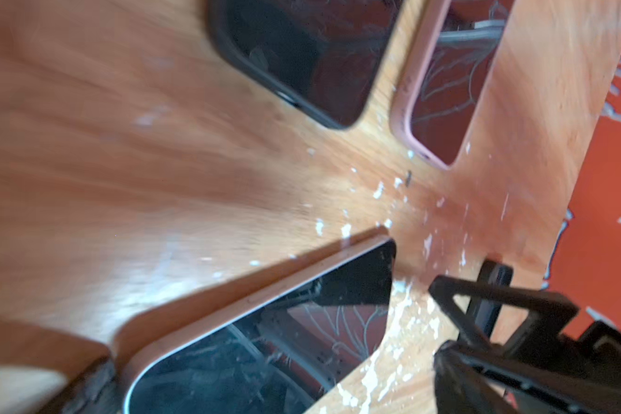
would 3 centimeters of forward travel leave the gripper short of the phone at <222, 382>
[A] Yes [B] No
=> B
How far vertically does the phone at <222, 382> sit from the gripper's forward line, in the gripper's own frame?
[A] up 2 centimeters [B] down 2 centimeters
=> B
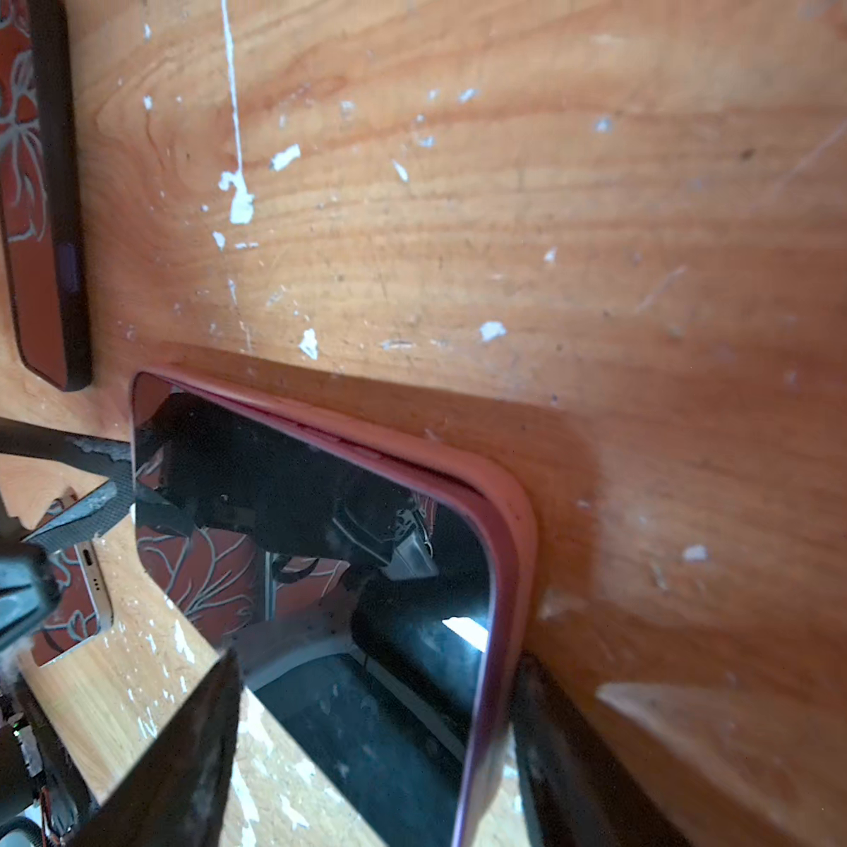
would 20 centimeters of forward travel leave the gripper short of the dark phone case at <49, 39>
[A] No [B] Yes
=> A
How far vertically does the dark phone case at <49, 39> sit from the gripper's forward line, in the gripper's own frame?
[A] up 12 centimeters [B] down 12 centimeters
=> A
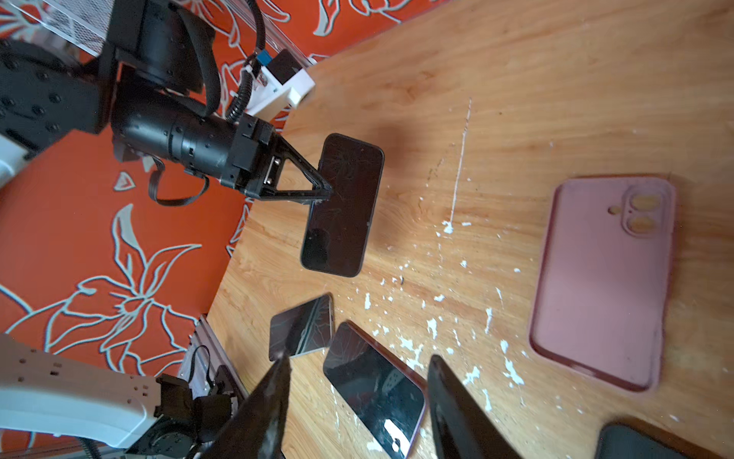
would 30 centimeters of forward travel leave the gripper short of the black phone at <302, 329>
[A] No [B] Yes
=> A
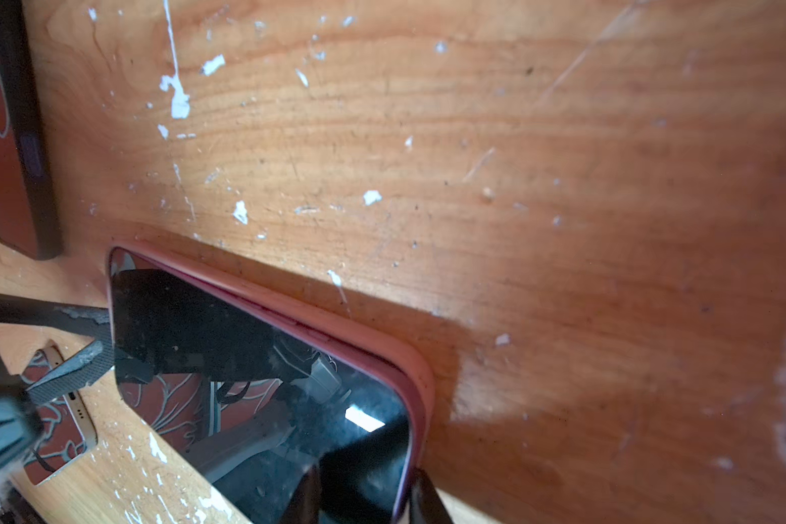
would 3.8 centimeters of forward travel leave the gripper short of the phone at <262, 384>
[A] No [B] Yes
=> A
